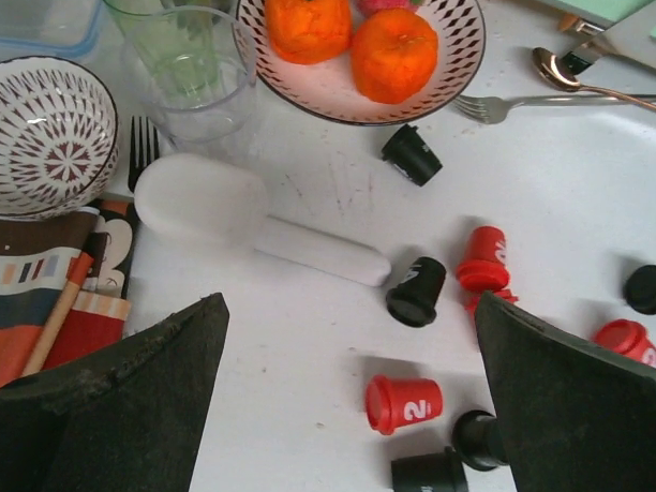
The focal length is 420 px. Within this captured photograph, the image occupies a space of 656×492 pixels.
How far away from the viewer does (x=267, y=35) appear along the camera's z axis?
353 mm

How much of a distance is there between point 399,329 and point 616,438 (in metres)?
0.23

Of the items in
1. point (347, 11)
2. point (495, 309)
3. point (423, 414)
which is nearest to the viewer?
point (495, 309)

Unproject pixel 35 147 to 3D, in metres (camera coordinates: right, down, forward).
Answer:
(-0.212, -0.072, 0.300)

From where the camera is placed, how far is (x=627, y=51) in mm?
365

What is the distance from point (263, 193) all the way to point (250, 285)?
0.07 metres

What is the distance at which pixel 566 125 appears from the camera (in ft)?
1.21

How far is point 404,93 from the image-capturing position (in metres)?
0.33

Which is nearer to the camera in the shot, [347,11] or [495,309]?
[495,309]

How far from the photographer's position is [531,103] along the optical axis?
37.1 centimetres

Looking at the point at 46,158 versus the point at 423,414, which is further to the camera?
the point at 46,158

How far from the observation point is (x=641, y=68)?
1.276 feet

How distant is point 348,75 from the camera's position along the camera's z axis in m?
0.36

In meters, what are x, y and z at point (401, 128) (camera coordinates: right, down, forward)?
(0.056, -0.089, 0.319)

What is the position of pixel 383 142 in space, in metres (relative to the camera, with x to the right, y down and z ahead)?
(0.046, -0.086, 0.350)

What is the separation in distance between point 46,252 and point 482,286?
29.4cm

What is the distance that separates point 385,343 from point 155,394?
0.721 ft

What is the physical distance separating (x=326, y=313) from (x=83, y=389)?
0.23m

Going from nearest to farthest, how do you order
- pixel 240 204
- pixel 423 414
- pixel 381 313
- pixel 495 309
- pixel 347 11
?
pixel 495 309
pixel 423 414
pixel 240 204
pixel 381 313
pixel 347 11

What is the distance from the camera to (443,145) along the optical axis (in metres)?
0.35

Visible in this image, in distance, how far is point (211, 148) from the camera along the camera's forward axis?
0.964ft

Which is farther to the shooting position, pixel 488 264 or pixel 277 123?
pixel 277 123

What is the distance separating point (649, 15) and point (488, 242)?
229 mm
